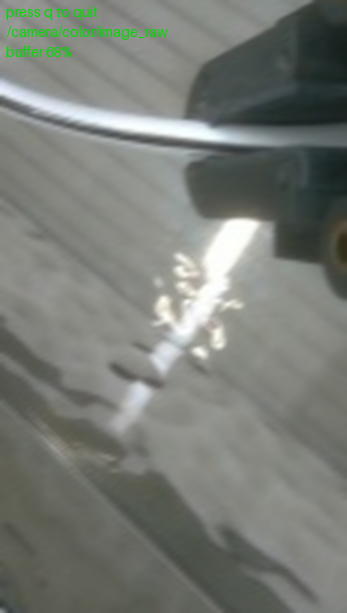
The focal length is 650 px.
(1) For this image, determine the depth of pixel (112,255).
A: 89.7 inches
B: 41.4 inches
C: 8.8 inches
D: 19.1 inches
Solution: C
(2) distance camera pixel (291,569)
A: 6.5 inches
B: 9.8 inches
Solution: A
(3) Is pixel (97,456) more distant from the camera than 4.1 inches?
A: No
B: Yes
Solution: B
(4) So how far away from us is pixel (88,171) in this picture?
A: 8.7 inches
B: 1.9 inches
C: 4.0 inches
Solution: A
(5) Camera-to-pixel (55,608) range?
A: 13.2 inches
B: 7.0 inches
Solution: B
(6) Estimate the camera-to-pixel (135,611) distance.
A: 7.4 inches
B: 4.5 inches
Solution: A
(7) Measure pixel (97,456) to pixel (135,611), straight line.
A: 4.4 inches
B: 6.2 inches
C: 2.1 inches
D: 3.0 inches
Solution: C
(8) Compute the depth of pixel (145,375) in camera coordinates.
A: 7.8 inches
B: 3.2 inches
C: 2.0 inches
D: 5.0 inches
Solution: A
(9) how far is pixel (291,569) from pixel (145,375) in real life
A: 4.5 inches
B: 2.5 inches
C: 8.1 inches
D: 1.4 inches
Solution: B
